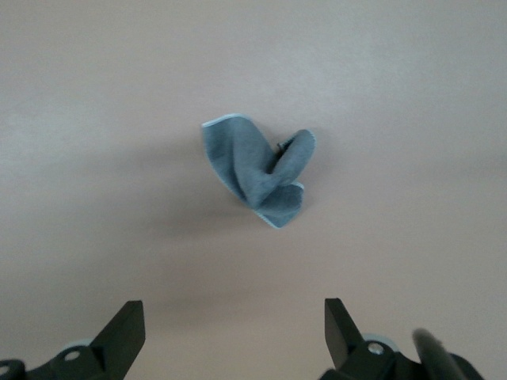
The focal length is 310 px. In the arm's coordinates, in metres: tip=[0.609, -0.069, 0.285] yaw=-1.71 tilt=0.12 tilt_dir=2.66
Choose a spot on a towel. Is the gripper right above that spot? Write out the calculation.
Towel: pixel (261, 176)
Going straight down, the gripper lands at: (251, 200)
Offset right in the image ≈ 0.013 m
Offset up in the image ≈ 0.031 m
Image right, in the arm's axes = (cos(yaw), sin(yaw)) = (cos(-1.71), sin(-1.71)) = (-0.139, -0.990)
Image up, in the arm's axes = (-sin(yaw), cos(yaw)) = (0.990, -0.139)
Move = offset right × image right + offset up × image up = 0.013 × (-0.139, -0.990) + 0.031 × (0.990, -0.139) = (0.029, -0.017) m
Target = tip + move = (0.609, -0.069) + (0.029, -0.017) = (0.638, -0.086) m
Length of the move = √(0.029² + (-0.017)²) = 0.034 m
Lined up (within 0.02 m)? 0.034 ≥ 0.02, so no
